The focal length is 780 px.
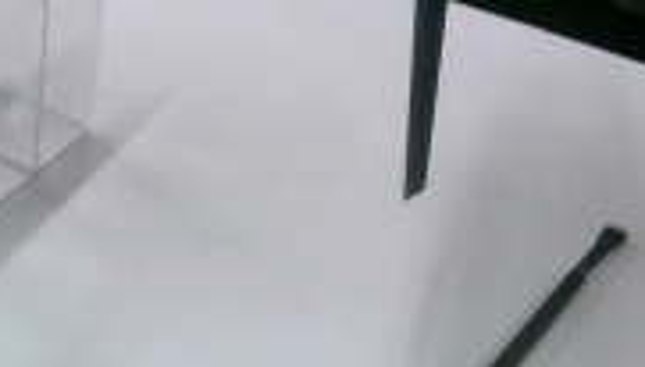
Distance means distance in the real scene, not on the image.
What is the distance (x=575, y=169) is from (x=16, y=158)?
11.07 inches

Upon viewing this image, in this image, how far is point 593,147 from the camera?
17.47 inches

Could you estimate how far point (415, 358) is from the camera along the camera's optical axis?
0.944ft

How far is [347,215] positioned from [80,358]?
5.30 inches

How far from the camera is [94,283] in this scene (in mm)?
272

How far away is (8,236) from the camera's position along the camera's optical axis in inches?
10.89

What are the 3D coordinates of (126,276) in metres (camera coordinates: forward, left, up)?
(0.278, 0.071, -0.033)

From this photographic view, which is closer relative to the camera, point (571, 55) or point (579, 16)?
point (571, 55)

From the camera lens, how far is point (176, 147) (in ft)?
1.133

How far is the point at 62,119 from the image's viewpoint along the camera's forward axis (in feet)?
0.998

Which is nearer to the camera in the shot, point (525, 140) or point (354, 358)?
point (354, 358)

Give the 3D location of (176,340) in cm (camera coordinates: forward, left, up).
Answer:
(26.3, 5.0, -5.2)

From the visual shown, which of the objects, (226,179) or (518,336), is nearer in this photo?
(518,336)

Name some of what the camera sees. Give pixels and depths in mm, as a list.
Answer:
- thin brush (539,318): 315 mm

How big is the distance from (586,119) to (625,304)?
0.154 metres

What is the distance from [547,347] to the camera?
0.311m

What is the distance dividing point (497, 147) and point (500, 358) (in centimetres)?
15.0

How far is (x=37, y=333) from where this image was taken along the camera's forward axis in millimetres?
249
